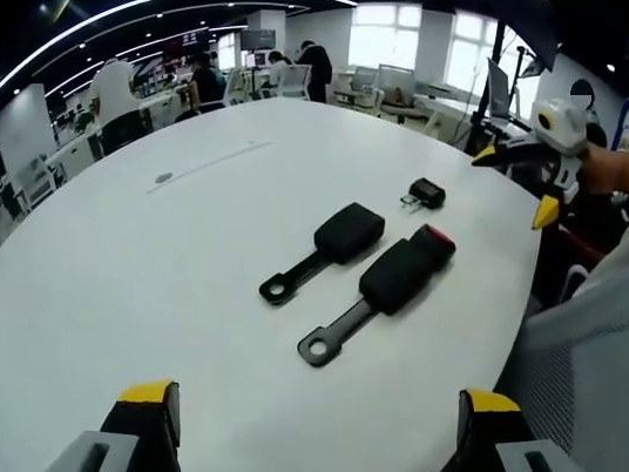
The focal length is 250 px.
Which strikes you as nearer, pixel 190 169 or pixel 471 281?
pixel 471 281

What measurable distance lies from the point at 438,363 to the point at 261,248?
0.22 m

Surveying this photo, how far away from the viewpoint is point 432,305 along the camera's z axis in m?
0.23

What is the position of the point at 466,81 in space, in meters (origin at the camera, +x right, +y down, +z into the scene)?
(2.255, -2.447, 2.727)

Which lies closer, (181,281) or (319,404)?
(319,404)

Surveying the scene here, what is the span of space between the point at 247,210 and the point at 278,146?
0.24 m

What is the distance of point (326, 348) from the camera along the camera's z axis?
0.630 ft

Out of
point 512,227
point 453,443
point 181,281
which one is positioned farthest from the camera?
point 512,227

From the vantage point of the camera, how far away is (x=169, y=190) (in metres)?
0.37

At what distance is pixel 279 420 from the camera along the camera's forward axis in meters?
0.15

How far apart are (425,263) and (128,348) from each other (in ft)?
1.01

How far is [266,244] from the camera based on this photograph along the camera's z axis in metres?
0.29

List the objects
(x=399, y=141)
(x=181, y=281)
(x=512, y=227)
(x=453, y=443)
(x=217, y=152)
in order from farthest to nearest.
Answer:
1. (x=399, y=141)
2. (x=217, y=152)
3. (x=512, y=227)
4. (x=181, y=281)
5. (x=453, y=443)

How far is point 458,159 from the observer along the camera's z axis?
588 mm

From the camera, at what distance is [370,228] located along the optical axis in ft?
0.92

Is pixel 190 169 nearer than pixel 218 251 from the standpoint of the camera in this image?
No

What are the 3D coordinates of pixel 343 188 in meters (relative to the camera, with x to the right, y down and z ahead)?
(0.045, -0.076, 0.388)

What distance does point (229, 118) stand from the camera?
0.71 meters

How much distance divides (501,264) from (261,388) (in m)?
0.35

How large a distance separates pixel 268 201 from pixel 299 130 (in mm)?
334

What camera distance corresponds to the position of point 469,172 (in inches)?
20.93

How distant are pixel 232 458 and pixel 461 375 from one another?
8.21 inches

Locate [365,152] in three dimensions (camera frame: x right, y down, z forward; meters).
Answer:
(0.109, -0.185, 0.514)
